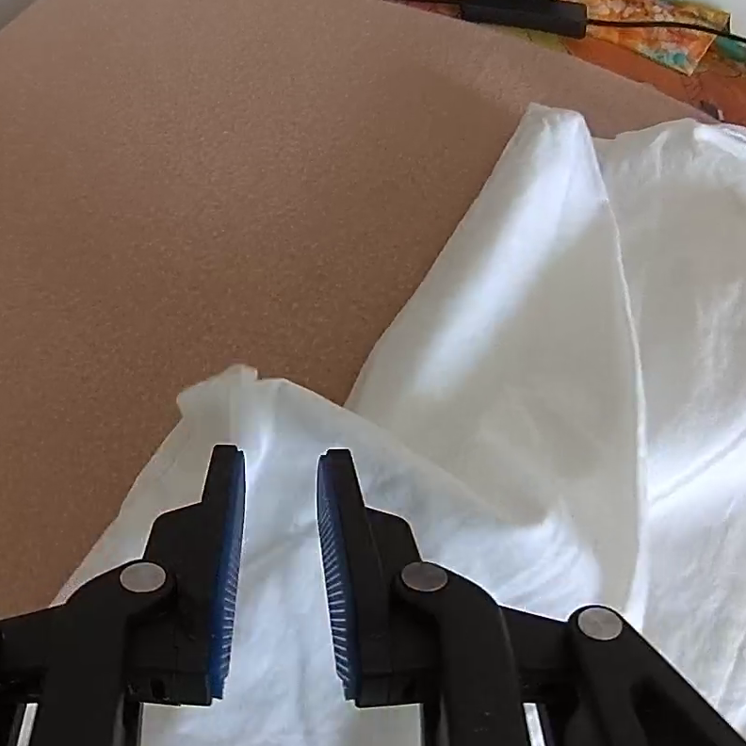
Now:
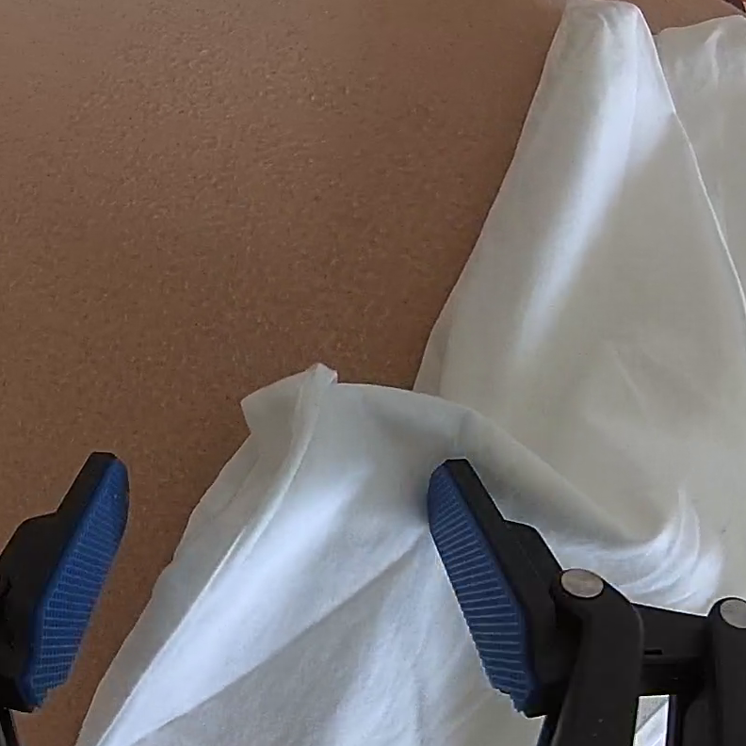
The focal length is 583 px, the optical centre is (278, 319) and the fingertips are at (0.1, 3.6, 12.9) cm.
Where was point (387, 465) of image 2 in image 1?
[293, 455]
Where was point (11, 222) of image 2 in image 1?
[46, 248]
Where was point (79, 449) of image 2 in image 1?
[71, 428]
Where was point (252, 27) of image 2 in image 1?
[267, 116]
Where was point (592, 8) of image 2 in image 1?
[542, 114]
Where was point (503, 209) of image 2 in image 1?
[434, 273]
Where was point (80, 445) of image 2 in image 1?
[74, 426]
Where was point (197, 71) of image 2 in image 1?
[216, 146]
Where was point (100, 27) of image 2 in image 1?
[146, 103]
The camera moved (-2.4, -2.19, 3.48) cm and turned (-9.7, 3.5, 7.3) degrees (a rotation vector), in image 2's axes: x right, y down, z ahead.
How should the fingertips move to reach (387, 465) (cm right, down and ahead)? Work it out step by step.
In image 1: (293, 455)
Lens distortion: small
Without the rotation = (293, 455) rotated by (9.7, -3.5, -7.3) degrees = (268, 353)
Parallax in x = 268 - 387 = -119 px
Pixels from centre = 268 - 278 = -10 px
Depth = (focal length * move right - pixels from centre * move ahead) / parallax = (583 * (-2.4) - (-10) * 3.48) / (-119) = (-1399.2 - (-34.8)) / (-119) = -1364.4 / (-119) = 11.5 cm
Right of the camera = (x - centre x) * depth / focal length = (387 - 278) * 11.5 / 583 = 2.2 cm
Down from the camera = (y - centre y) * depth / focal length = (465 - 319) * 11.5 / 583 = 2.9 cm
From the fingertips = (right, down, depth) - fingertips = (2.2, 2.9, 11.5) - (0.1, 3.6, 12.9) = (2.1, -0.7, -1.4) cm
Is that point where the fingertips would close? maybe
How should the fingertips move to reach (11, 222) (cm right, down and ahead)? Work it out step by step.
In image 1: (46, 248)
Lens distortion: too large to triangulate
Depth by eye ≈ 17.6 cm
Right of the camera ≈ -8.8 cm
Down from the camera ≈ -3.2 cm
From the fingertips = (right, down, depth) - fingertips = (-8.8, -3.2, 17.6) - (0.1, 3.6, 12.9) = (-8.9, -6.8, 4.7) cm
Is that point where the fingertips would close? no
